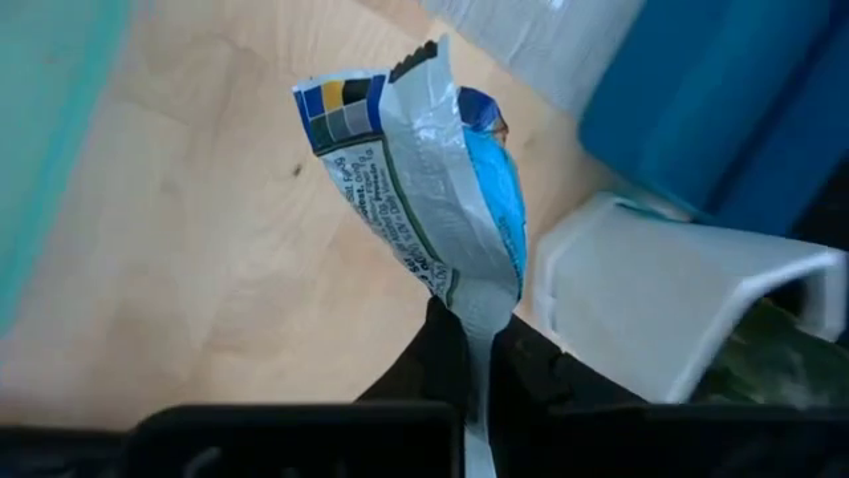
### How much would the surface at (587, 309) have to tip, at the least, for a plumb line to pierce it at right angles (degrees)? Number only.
84

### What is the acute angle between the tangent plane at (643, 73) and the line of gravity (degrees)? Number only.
6

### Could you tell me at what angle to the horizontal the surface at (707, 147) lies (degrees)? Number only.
2

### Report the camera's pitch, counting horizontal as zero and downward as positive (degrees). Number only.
57

